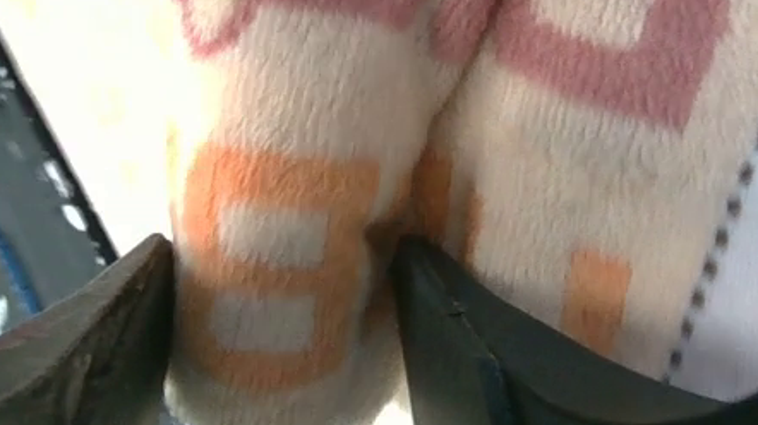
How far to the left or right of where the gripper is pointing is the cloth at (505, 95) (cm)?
Right 3.6 centimetres
